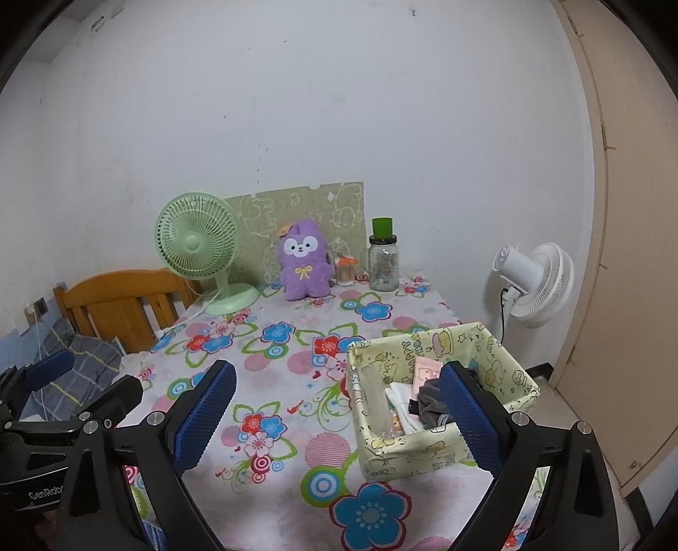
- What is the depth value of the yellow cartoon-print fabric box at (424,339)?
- ~32.7 centimetres
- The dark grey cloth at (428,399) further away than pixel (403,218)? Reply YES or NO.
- NO
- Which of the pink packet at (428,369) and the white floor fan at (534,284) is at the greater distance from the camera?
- the white floor fan
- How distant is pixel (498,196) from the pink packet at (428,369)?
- ~71.3 centimetres
